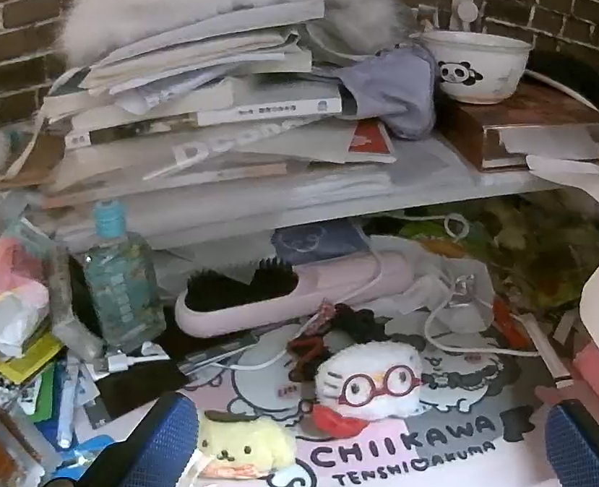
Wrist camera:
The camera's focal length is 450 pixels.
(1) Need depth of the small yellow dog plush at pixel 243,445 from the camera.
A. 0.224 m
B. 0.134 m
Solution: A
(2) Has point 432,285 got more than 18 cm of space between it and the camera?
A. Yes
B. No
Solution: A
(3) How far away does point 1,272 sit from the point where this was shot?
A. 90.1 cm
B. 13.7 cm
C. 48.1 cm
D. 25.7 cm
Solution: D
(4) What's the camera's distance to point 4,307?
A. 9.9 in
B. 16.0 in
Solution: A
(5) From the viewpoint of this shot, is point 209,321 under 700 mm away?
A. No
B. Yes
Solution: B
